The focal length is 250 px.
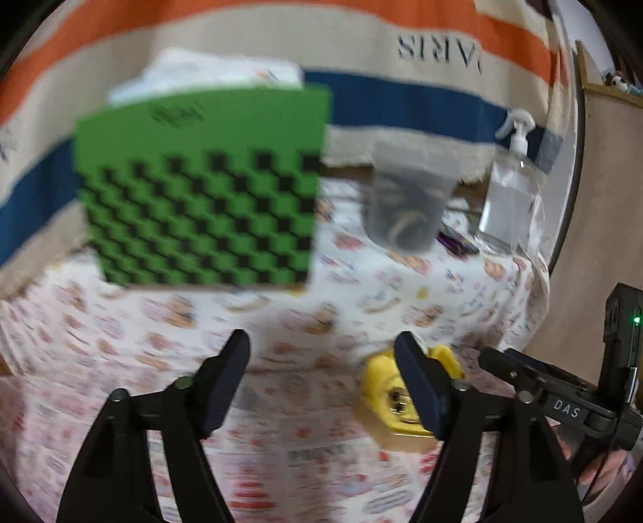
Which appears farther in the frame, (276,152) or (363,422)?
(363,422)

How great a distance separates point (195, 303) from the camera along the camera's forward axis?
7.60 inches

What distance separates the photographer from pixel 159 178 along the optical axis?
117 millimetres

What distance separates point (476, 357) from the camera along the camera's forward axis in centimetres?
30.2

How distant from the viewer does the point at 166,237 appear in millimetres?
139

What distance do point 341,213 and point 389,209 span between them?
82 mm

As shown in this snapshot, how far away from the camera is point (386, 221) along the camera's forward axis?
23.3 centimetres

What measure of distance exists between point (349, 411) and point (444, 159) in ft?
0.877

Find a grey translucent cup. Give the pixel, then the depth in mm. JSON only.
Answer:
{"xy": [409, 205], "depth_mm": 215}

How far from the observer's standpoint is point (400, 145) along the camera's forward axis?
191mm

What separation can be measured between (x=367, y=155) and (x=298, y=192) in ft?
0.539

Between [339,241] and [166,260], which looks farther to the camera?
[339,241]

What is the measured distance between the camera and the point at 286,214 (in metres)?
0.148

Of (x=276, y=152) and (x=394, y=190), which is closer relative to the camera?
(x=276, y=152)

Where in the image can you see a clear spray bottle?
(510,193)

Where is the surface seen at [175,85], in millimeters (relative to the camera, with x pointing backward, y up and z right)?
(-112, 126, -100)

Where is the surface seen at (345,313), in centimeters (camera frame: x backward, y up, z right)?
(-23.3, -4.3, 2.5)

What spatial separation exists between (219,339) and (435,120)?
0.335 meters

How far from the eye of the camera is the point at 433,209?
8.61 inches
